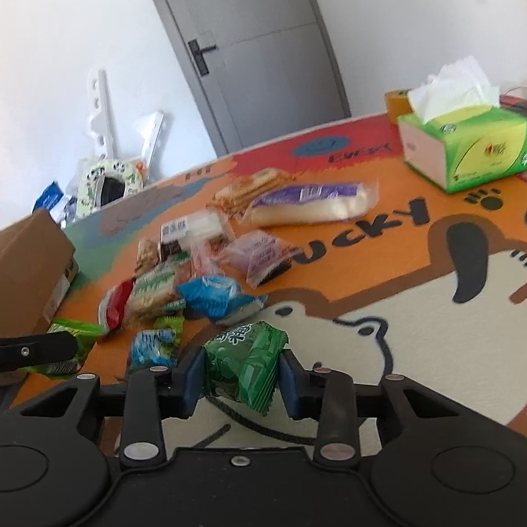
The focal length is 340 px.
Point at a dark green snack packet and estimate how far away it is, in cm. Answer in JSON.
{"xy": [242, 359], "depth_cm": 12.7}
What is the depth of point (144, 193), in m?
0.602
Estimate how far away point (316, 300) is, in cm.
22.8
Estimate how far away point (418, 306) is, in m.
0.190
